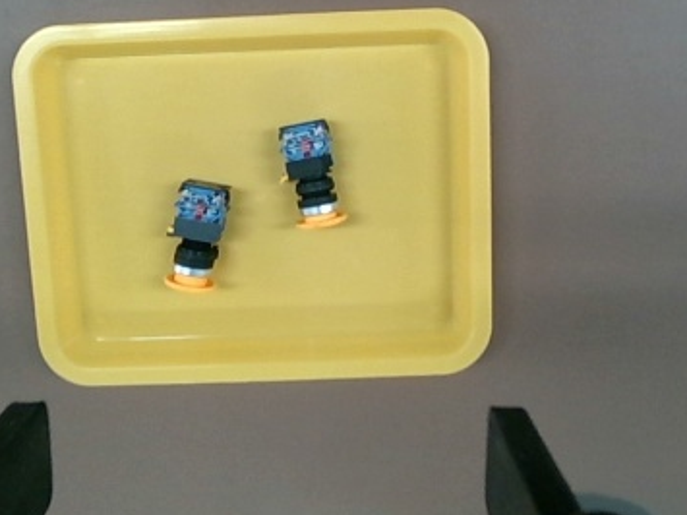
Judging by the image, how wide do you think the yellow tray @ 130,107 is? 33.7 cm
